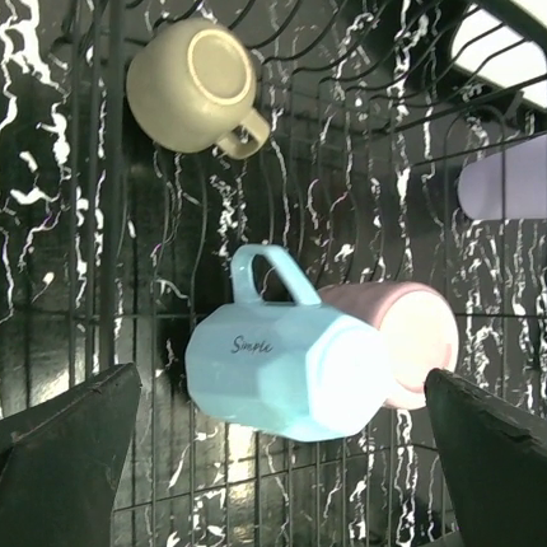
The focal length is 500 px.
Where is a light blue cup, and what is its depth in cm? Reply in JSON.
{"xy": [298, 369], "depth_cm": 24.1}
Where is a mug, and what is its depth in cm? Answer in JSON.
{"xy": [191, 82], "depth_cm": 26.0}
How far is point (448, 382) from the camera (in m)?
0.13
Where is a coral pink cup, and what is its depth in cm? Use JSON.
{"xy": [414, 318], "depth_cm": 31.7}
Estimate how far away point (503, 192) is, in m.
0.49
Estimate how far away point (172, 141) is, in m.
0.30
